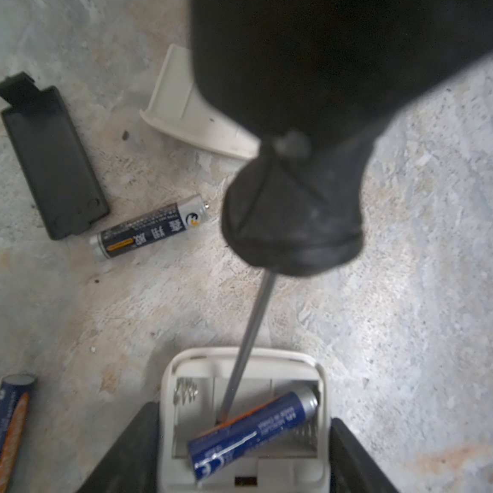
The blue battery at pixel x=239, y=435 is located 1.2 cm from the end effector's fingertips.
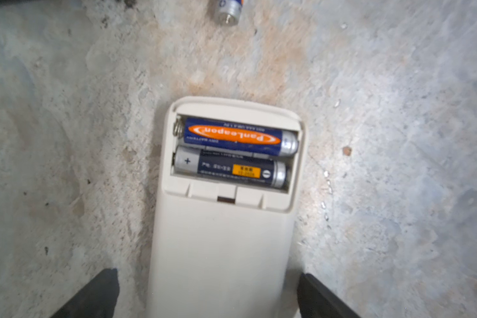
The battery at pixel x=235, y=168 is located 4.9 cm from the end effector's fingertips.
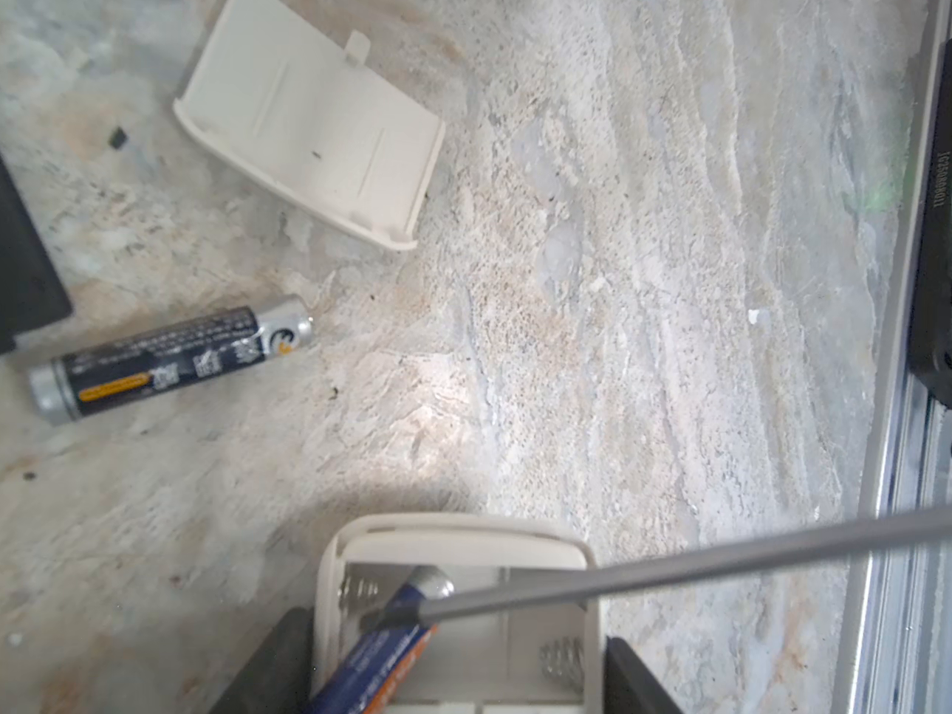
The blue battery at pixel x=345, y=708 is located 3.0 cm from the end effector's fingertips.
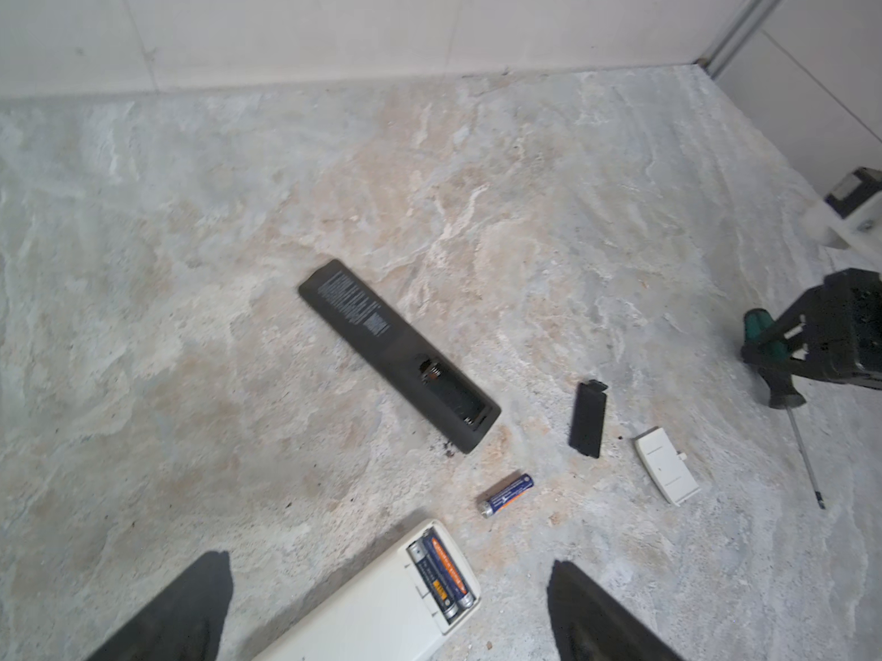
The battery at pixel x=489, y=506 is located 18.1 cm from the end effector's fingertips.
